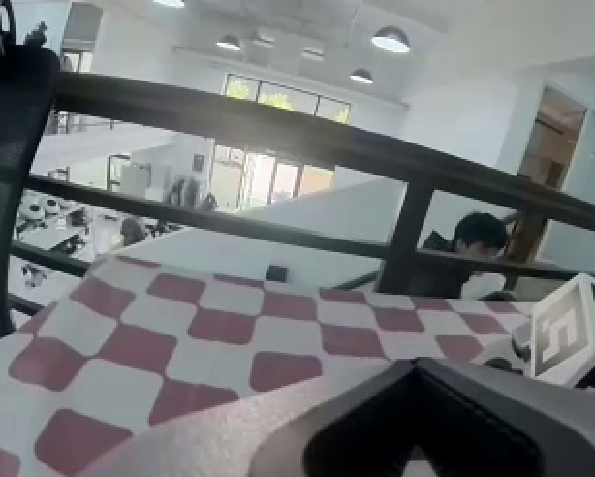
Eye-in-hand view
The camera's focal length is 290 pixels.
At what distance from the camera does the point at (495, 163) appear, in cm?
Approx. 282.3 cm.
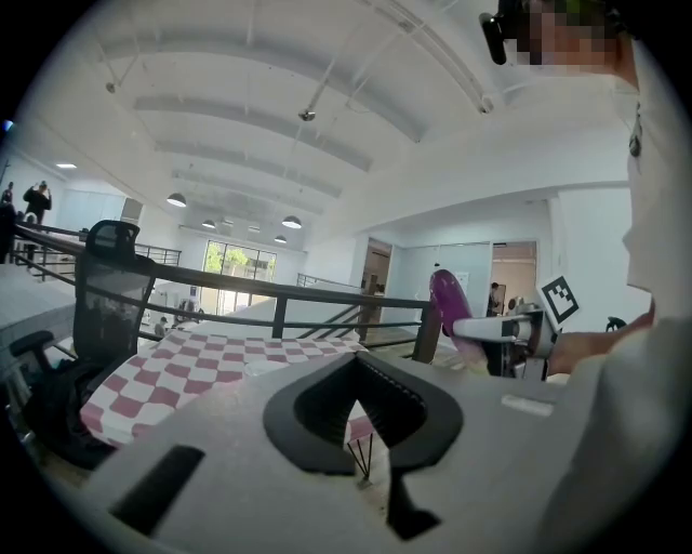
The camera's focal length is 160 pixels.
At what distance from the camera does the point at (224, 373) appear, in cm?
Approx. 42.0 cm.
